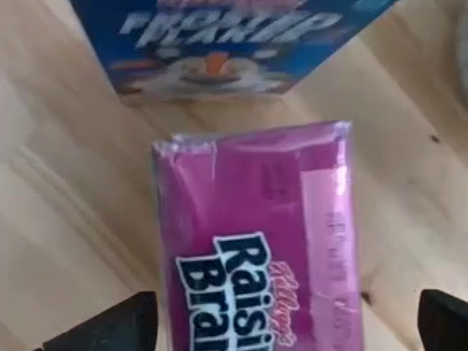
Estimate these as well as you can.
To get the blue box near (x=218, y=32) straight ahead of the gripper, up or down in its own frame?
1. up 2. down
1
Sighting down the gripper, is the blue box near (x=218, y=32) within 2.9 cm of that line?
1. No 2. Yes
1
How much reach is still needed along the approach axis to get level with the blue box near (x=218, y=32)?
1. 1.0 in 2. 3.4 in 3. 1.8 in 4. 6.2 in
1
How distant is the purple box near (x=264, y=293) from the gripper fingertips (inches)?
0.8 in
